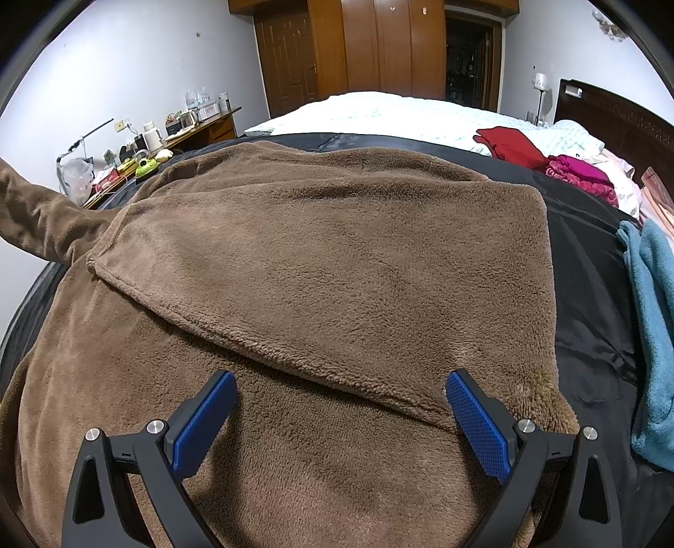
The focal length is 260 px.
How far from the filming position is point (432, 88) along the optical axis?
2144mm

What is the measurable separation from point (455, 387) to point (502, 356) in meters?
0.032

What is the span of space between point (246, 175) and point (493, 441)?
1.030ft

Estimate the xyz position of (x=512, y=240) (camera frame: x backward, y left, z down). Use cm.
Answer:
(-13.7, -11.0, -3.6)

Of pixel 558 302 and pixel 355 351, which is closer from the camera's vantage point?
pixel 355 351

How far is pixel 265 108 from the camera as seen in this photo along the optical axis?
3.107m

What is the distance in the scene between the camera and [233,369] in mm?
124

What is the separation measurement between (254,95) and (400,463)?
4.184m

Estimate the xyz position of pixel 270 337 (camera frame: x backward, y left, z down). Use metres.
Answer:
(-0.120, 0.033, 0.019)

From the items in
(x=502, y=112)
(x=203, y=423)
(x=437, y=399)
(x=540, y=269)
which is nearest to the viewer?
(x=203, y=423)

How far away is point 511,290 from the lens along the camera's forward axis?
12.1 centimetres

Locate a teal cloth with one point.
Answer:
(653, 321)

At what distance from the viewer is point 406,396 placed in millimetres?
102

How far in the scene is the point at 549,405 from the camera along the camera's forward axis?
7.7cm

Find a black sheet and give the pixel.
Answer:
[590, 261]

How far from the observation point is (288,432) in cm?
10.3

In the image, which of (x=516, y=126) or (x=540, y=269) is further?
(x=516, y=126)

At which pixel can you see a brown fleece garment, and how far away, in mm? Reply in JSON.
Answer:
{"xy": [329, 261], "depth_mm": 148}

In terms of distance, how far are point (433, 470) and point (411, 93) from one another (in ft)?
11.066

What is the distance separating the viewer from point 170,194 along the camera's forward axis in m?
0.278
